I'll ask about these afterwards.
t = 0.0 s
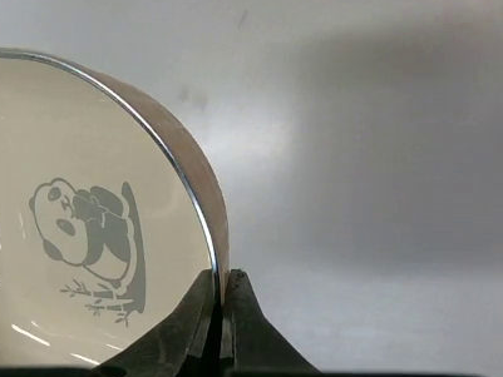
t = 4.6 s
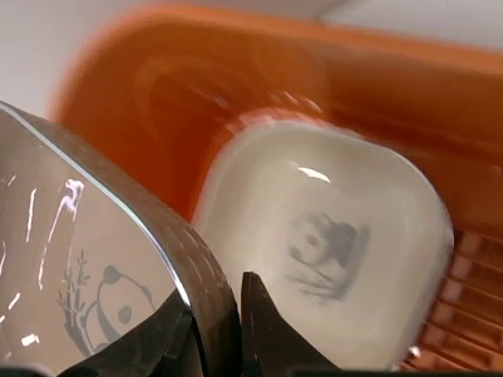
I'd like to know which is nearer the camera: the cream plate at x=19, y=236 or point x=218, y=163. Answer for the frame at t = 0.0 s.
That's the cream plate at x=19, y=236.
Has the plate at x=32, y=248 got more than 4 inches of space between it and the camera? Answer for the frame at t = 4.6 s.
Yes.
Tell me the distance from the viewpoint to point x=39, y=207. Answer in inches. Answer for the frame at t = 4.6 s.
It's roughly 7.5 inches from the lens.
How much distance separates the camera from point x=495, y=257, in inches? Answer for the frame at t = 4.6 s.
About 11.5 inches from the camera.
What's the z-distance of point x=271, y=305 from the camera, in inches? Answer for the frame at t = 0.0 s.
Around 14.4 inches.
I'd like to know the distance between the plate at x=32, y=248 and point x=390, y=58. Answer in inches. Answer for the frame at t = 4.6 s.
About 6.4 inches, straight-line.
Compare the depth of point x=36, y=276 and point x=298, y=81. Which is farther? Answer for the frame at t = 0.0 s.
That's point x=298, y=81.
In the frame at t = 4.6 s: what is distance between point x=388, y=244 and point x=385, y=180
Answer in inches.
The distance is about 1.5 inches.
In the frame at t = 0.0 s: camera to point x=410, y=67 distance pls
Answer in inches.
Its depth is about 11.7 inches.
